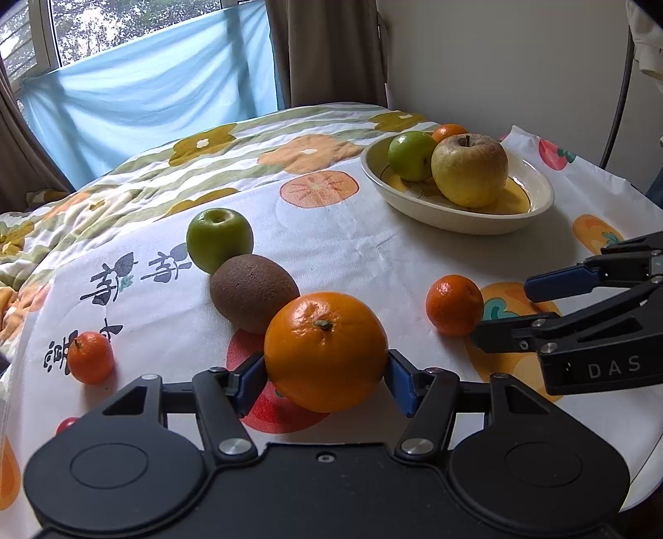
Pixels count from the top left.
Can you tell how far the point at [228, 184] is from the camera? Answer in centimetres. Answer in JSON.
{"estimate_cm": 73.4}
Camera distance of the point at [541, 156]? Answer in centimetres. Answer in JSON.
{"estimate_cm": 34.3}
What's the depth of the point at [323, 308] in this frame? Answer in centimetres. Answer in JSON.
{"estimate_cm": 13.4}
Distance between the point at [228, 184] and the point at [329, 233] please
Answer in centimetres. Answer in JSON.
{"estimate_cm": 57.9}
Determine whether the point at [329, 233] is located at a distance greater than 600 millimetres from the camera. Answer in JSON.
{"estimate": false}
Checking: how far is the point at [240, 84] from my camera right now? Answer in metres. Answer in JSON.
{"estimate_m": 1.255}
